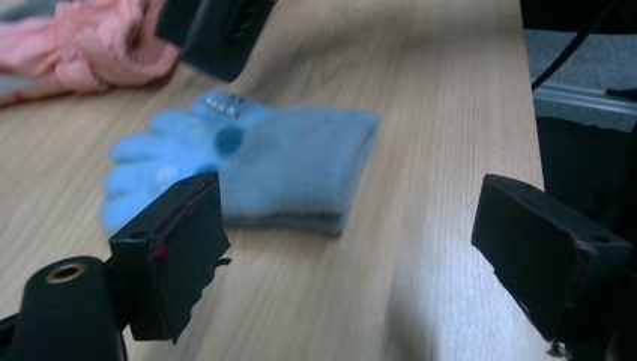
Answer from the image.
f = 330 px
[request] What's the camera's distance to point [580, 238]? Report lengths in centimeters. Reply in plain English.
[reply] Maybe 6.4 centimetres.
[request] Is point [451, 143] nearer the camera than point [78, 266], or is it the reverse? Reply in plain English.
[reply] The closer one is point [78, 266].
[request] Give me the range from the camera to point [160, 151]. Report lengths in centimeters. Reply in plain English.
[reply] It's about 16.5 centimetres away.
